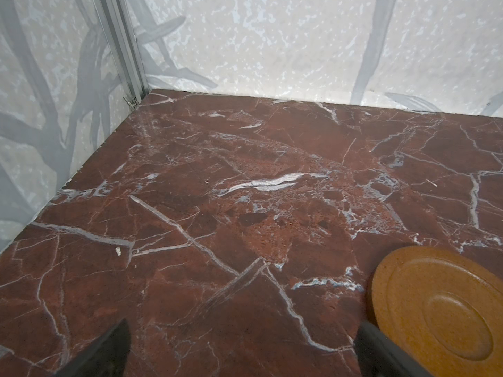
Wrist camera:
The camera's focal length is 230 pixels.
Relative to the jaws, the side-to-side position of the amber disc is 15 centimetres to the right.
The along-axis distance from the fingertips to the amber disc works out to 5 centimetres.
